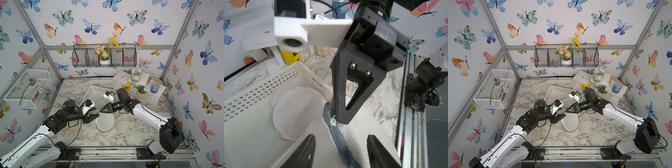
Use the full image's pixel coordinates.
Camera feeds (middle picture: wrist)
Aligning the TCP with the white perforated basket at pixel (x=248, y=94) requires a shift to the left.
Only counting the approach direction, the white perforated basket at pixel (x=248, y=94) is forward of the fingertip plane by 20.5 cm.
